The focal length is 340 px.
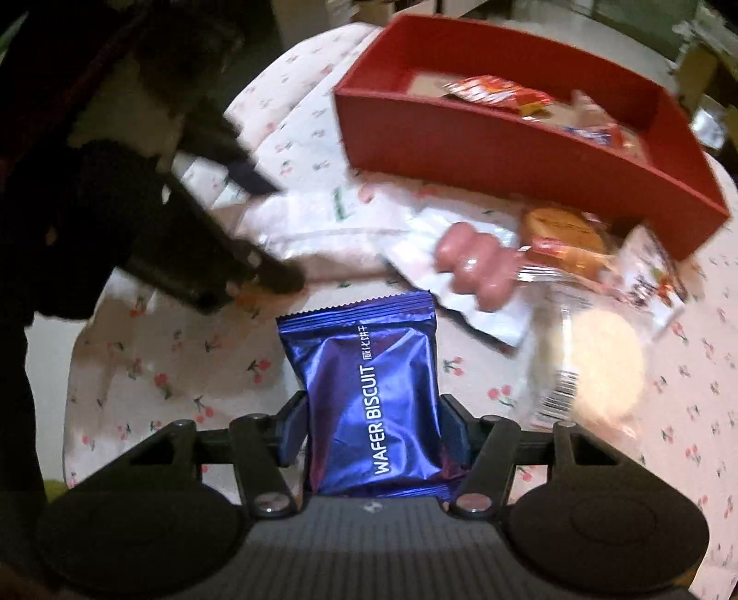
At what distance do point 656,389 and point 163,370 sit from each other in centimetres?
30.7

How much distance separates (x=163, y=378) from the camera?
180 millimetres

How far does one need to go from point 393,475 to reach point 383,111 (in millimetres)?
195

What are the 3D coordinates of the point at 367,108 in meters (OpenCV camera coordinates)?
(-0.002, -0.130, 0.181)

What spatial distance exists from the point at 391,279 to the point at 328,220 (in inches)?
2.06

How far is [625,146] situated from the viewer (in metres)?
0.195

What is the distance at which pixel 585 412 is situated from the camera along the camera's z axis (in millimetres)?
123

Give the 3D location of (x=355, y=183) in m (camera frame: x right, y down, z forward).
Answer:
(-0.011, -0.095, 0.225)

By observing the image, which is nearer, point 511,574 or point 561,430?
point 511,574

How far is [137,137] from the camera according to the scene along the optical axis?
100 millimetres

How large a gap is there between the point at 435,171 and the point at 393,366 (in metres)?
0.144

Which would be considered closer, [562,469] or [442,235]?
[562,469]

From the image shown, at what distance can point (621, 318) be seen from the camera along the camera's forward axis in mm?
135

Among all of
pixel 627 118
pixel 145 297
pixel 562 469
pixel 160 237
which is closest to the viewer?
pixel 562 469

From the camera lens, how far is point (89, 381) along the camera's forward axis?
182mm

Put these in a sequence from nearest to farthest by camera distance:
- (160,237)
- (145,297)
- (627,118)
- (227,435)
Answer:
(227,435) < (160,237) < (145,297) < (627,118)

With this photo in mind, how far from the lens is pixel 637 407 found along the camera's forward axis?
0.397 ft

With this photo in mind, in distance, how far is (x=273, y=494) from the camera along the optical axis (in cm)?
5.8

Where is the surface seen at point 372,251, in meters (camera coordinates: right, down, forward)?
(0.000, -0.040, 0.197)

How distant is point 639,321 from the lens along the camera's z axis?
13.7 cm

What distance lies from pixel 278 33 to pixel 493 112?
0.399 m

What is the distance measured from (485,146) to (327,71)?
22.8cm

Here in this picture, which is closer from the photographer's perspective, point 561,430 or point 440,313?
point 561,430
